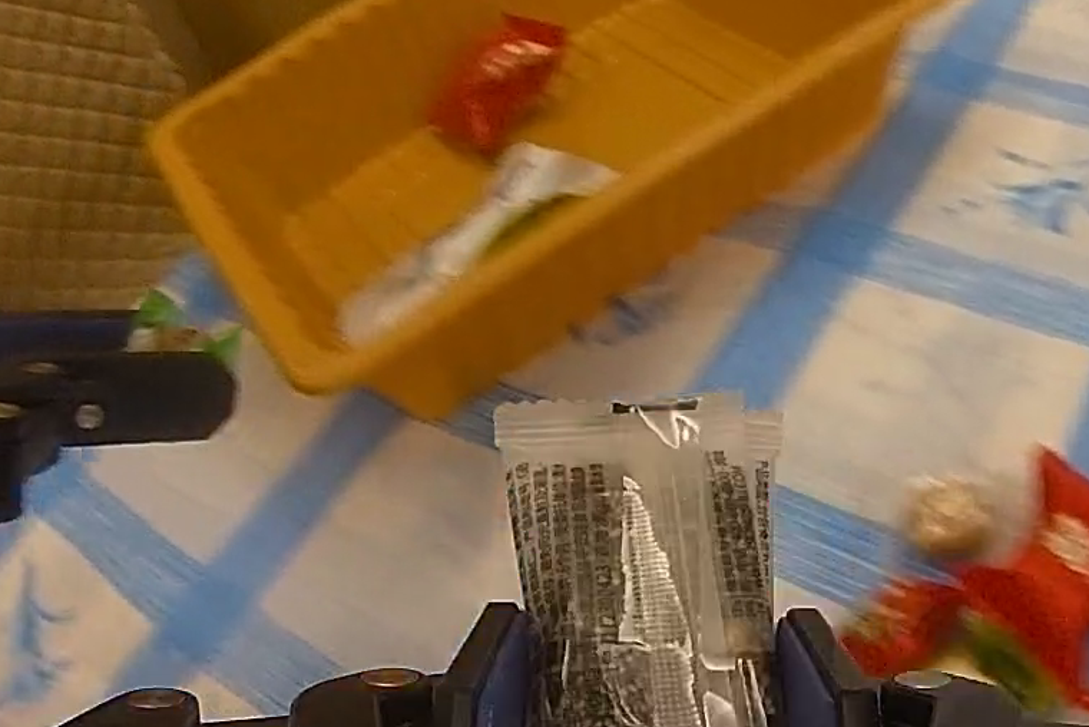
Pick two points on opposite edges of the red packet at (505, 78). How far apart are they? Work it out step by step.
Physical size ≈ 6.8 cm
Edges: (450, 145), (552, 23)
Size in pixels = sqrt((552 - 450)^2 + (145 - 23)^2) = 159 px
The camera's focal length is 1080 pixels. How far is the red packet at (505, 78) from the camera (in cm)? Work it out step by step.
Distance from the camera = focal length * physical size / size in pixels = 1080 * 6.8 / 159 = 46.2 cm
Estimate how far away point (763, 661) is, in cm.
13.6
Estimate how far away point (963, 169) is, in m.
0.382
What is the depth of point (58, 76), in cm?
88.1
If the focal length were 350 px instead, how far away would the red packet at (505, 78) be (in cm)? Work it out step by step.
Distance from the camera = focal length * physical size / size in pixels = 350 * 6.8 / 159 = 15.0 cm
